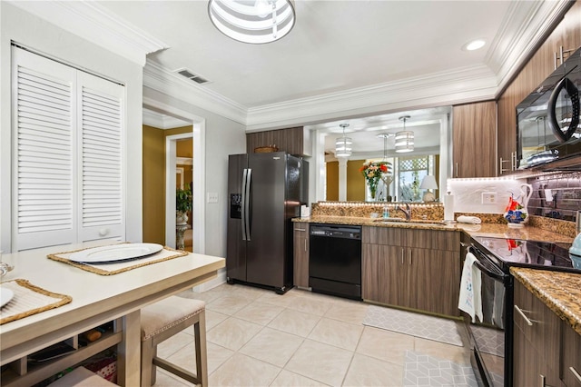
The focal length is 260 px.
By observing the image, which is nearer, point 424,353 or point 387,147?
point 424,353

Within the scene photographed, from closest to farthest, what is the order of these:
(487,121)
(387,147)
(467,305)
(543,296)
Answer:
(543,296)
(467,305)
(487,121)
(387,147)

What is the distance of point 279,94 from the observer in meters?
3.52

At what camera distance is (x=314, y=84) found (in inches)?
125

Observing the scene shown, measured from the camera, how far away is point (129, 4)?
75.3 inches

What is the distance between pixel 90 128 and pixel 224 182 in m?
1.95

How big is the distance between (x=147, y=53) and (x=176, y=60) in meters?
0.34

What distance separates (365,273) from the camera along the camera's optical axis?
3002mm

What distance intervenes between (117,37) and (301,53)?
1.55 metres

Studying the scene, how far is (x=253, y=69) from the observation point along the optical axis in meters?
2.83

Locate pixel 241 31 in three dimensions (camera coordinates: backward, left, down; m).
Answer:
(-1.74, 0.33, -1.07)

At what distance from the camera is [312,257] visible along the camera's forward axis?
3.31 metres

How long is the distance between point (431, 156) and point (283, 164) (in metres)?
1.89

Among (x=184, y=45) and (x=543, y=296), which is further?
(x=184, y=45)

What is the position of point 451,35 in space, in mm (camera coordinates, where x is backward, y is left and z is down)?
(-2221, -1358, -1328)

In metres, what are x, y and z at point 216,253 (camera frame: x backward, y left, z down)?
(-3.63, 1.02, 0.82)

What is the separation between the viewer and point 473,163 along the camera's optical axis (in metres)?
2.81

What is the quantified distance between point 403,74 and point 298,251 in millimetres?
2416

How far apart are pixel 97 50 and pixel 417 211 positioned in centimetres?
358

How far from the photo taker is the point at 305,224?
11.1 feet

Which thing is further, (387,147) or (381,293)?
(387,147)

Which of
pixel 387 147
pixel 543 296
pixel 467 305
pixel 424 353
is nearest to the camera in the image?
pixel 543 296

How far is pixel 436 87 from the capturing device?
2.96 m
